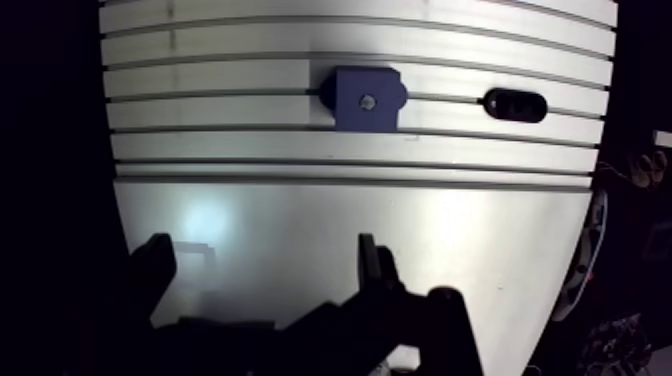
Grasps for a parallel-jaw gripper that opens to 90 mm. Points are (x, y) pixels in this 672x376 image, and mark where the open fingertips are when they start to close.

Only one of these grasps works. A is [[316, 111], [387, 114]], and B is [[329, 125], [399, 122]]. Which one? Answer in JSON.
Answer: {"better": "B", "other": "finger_hits_object"}

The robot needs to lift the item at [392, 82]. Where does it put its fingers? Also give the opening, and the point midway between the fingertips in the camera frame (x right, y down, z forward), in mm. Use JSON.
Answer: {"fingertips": [[328, 117], [399, 122]], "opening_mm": 89, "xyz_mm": [41, -99, 475]}

